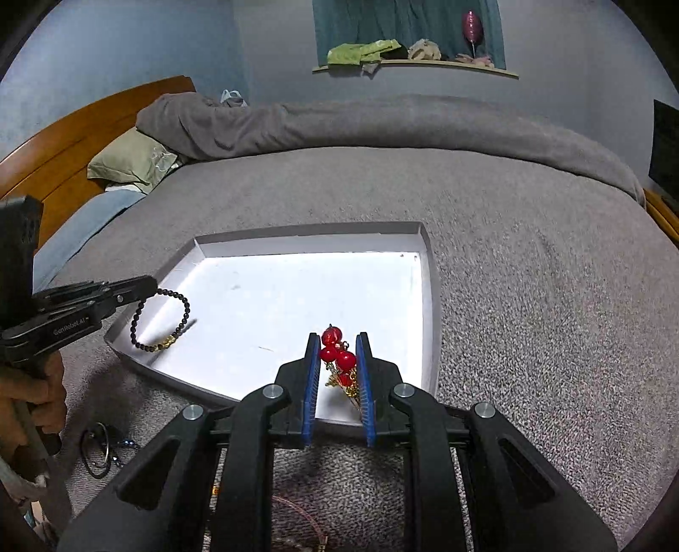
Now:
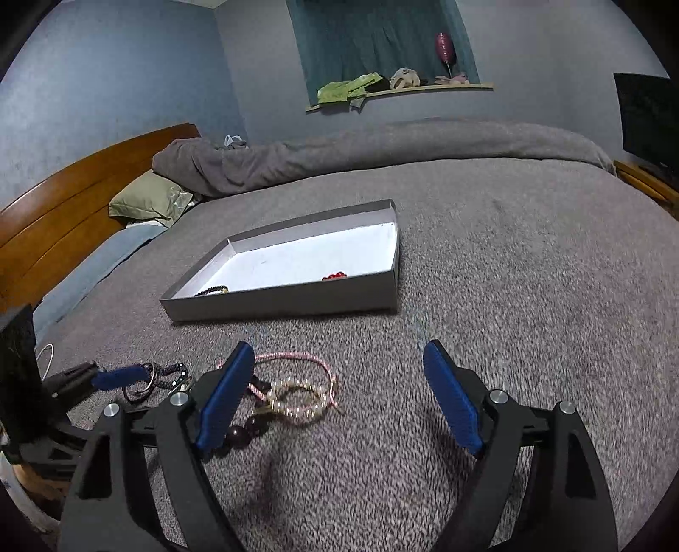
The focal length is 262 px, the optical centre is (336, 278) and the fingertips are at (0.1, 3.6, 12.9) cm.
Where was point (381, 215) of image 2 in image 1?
[403, 240]
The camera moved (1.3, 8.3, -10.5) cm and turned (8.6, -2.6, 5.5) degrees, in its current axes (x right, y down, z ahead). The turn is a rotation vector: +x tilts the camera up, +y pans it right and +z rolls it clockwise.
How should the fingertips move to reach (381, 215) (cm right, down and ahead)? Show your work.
Match in image 1: (403, 240)
Lens distortion: small
Corrected for the turn = (403, 240) rotated by (-8.6, 2.6, -5.5) degrees = (413, 273)
Parallax in y = 273 - 215 = 58 px
Pixels from centre = 273 - 278 = -5 px
Depth = (focal length * move down - pixels from centre * move ahead) / parallax = (262 * 8.3 - (-5) * (-10.5)) / 58 = (2174.6 - 52.5) / 58 = 2122.1 / 58 = 36.6 cm
Right of the camera: about 6.5 cm
Down from the camera: about -9.1 cm
Offset = (right, down, depth) - fingertips = (6.5, -9.1, 36.6) - (0.1, 3.6, 12.9) = (6.4, -12.7, 23.7) cm
Between the fingers? no
